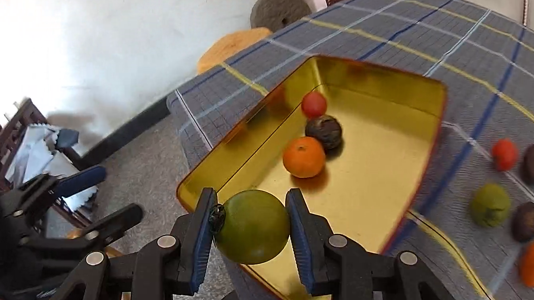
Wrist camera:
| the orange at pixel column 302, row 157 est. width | 4.0 cm. |
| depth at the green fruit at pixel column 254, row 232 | 9.4 cm. |
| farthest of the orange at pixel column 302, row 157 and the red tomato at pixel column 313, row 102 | The red tomato. |
